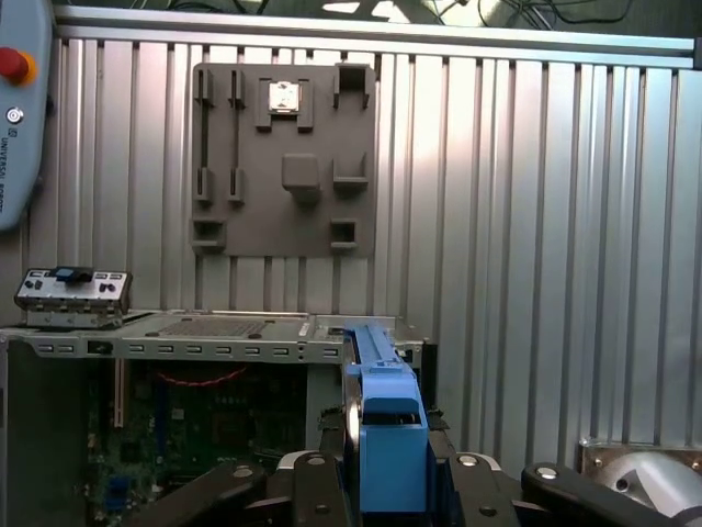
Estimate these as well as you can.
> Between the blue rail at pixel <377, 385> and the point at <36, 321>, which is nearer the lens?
the blue rail at pixel <377, 385>
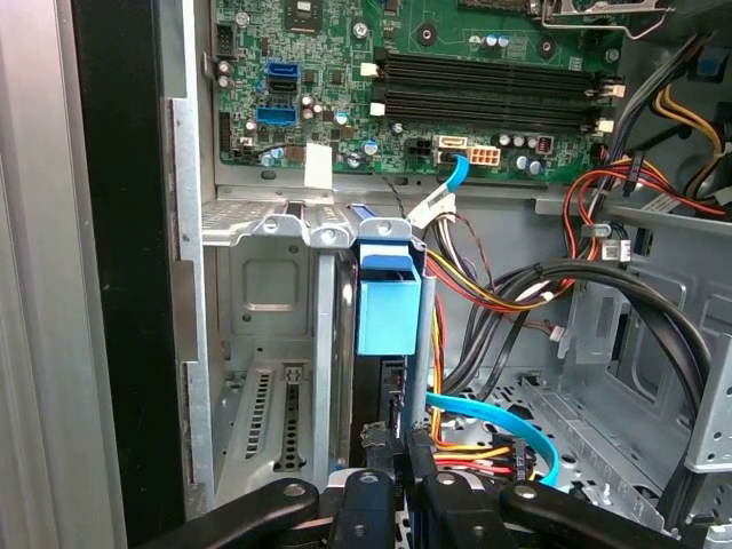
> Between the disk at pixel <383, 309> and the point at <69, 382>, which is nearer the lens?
the disk at pixel <383, 309>
